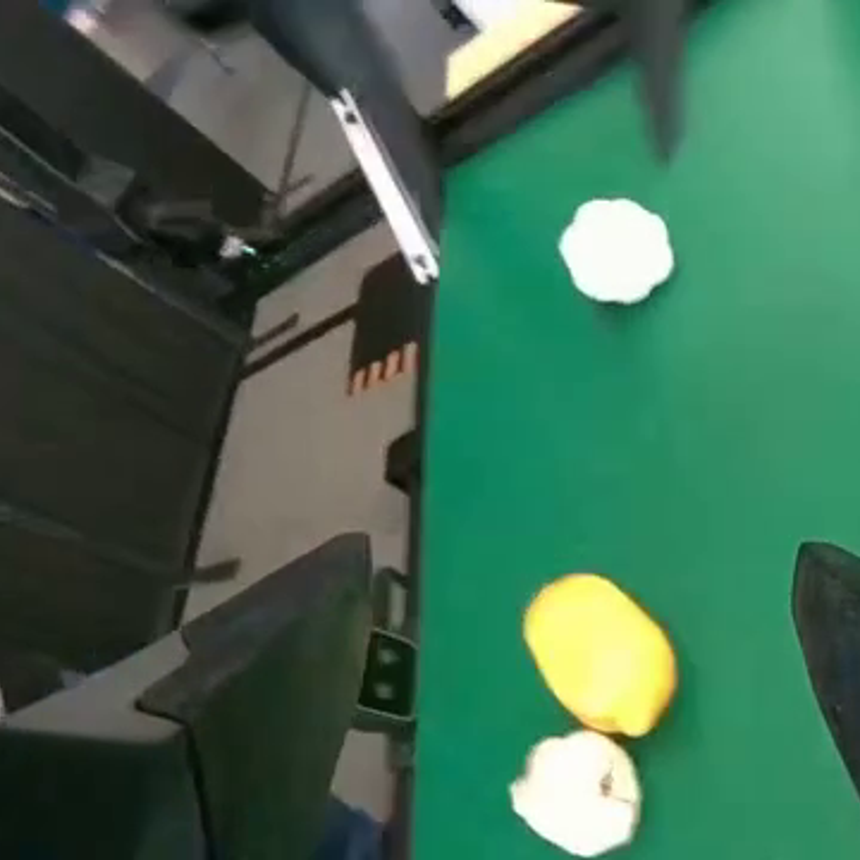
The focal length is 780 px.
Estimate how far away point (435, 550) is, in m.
0.451
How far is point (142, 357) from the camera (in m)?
2.338
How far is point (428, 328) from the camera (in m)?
0.563
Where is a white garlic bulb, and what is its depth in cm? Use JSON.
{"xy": [576, 796], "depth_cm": 29.4}
